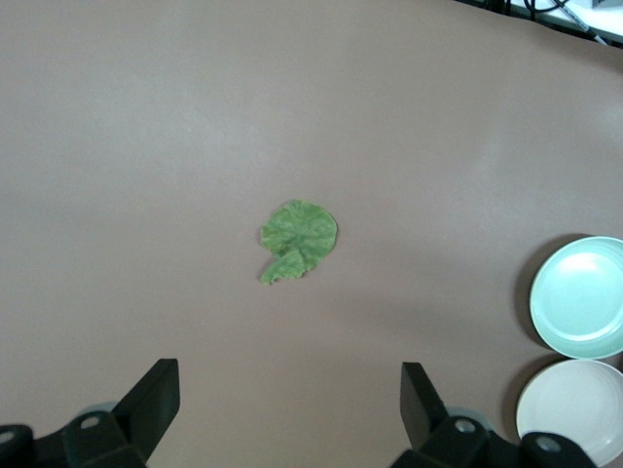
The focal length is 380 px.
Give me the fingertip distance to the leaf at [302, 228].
43.8 centimetres
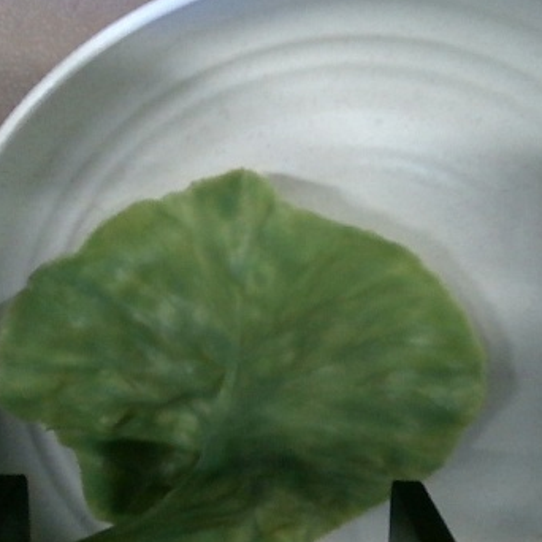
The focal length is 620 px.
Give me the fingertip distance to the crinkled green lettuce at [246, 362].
4.5 centimetres
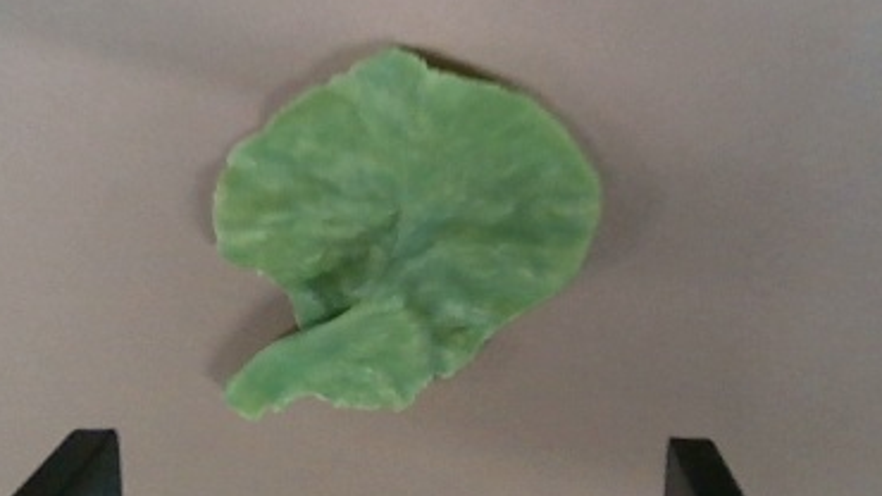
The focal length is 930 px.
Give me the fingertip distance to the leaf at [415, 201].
13.1 centimetres
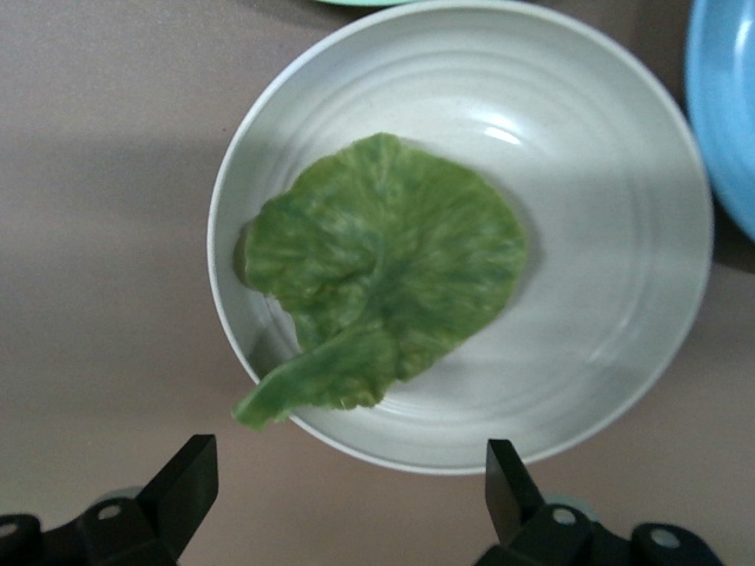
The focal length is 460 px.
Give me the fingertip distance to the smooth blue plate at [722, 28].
19.7 centimetres
